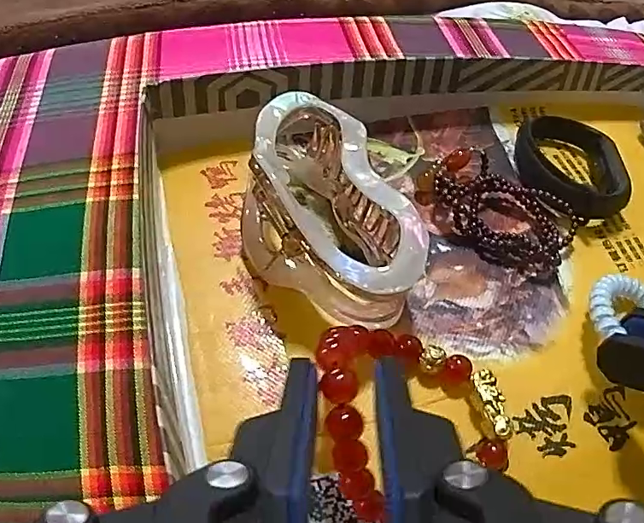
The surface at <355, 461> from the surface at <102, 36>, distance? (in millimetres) around 361 millimetres
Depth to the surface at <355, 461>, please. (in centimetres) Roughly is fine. around 14 centimetres
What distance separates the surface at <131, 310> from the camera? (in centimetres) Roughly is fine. around 18 centimetres
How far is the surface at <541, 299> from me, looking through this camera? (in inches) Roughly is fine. around 8 inches
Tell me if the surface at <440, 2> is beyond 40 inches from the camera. no
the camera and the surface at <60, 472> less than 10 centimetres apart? no
